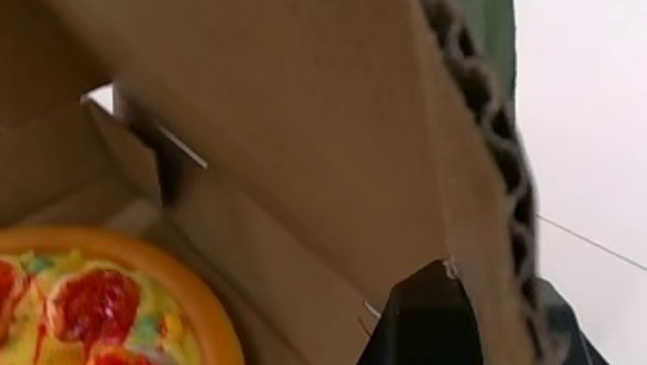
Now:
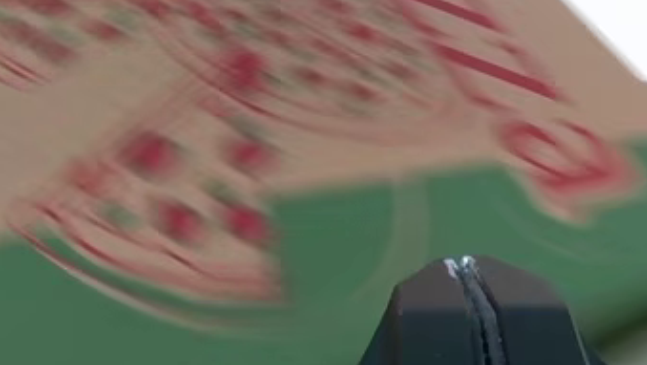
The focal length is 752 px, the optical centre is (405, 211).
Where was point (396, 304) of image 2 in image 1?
on the gripper
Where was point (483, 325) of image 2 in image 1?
on the gripper
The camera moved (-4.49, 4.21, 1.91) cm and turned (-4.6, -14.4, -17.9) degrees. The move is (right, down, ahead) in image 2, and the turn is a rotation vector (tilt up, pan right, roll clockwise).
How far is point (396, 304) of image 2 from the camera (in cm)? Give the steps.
Same point in image 1: it moves with the camera, so can't triangulate
Estimated depth ≈ 7.7 cm
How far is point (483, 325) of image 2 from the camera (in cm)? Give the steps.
Same point in image 1: it moves with the camera, so can't triangulate
Estimated depth ≈ 7.4 cm
